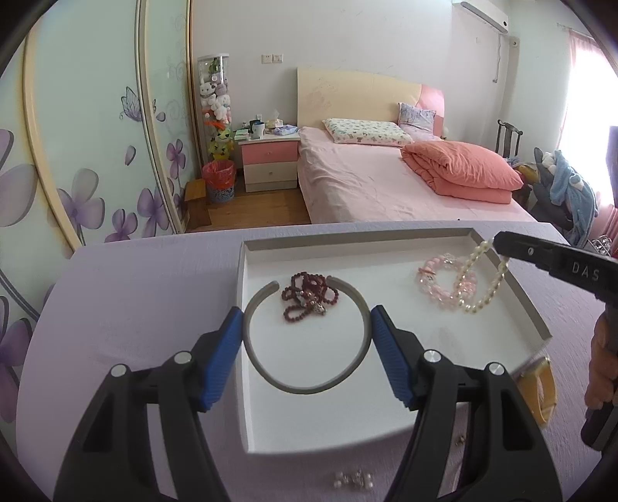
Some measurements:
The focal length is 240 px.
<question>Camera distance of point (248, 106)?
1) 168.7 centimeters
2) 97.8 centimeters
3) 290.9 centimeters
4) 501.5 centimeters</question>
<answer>1</answer>
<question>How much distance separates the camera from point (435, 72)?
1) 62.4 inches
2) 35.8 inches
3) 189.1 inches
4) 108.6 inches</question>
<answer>1</answer>
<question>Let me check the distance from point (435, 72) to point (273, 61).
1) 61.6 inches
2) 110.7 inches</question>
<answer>1</answer>
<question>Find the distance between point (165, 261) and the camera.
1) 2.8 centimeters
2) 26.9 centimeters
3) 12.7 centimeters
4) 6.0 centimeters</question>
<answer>2</answer>
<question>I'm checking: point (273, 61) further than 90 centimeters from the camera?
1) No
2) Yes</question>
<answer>2</answer>
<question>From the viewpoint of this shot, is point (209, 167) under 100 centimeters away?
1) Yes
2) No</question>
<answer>2</answer>
